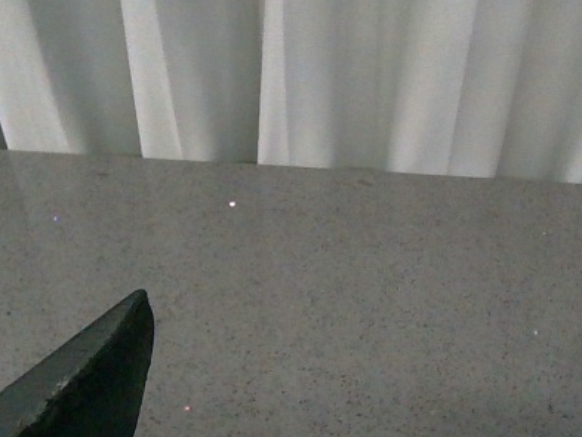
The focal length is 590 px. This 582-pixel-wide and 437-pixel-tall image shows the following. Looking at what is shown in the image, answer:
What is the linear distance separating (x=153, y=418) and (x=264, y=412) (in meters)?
0.07

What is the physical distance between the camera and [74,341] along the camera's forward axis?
8.7 cm

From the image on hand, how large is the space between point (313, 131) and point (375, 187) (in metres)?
0.09

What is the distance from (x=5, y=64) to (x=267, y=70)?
27.8 centimetres

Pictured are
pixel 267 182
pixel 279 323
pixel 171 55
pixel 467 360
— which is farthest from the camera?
pixel 267 182

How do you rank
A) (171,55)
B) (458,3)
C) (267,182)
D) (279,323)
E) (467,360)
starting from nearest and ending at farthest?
(467,360) → (279,323) → (458,3) → (171,55) → (267,182)

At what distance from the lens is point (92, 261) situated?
0.54 metres

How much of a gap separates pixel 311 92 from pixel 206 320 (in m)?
0.26

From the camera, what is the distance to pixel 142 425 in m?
0.40

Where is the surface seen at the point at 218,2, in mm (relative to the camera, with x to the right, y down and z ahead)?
(-73, -219, 594)

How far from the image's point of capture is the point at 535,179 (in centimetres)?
64.9

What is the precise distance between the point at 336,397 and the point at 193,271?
17.9 cm

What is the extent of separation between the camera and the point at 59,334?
46.8cm

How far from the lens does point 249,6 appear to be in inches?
23.71

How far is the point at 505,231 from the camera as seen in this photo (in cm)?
56.6

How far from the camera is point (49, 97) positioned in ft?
2.12

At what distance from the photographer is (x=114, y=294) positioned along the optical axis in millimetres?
505

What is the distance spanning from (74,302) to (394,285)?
0.27 metres

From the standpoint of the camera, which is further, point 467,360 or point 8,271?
point 8,271

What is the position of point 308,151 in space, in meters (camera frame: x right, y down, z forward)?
(0.021, -0.074, 0.658)

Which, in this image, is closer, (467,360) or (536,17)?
(467,360)

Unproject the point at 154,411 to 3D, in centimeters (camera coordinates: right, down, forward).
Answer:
(-9.0, 12.9, 41.0)
